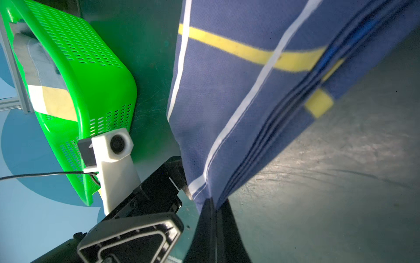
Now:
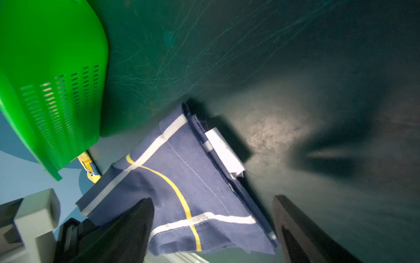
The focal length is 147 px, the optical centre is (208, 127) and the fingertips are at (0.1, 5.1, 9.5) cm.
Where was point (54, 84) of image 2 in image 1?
[104, 118]
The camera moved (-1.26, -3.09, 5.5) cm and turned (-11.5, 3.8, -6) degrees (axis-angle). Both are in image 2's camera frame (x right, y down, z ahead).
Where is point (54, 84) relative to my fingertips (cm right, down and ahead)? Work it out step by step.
In image 1: (104, 118)
Lens distortion: small
With the camera's turn undone = (104, 118) rotated by (11.5, -3.8, 6) degrees = (87, 74)
Disparity in x = 87 − 54 = 33 px
Pixels from centre = 87 − 208 = -121 px
Depth = (focal length × move right − pixels from centre × move ahead) / disparity = (147 × (-1.26) − (-121) × 5.5) / 33 = (-185.22 − (-665.5)) / 33 = 480.28 / 33 = 14.6 cm
Right of the camera ≈ -15.4 cm
Down from the camera ≈ -3.9 cm
From the fingertips = (right, down, depth) − fingertips = (-15.4, -3.9, 14.6) − (0.1, 5.1, 9.5) = (-15.5, -9.0, 5.1) cm
Between the fingers? no
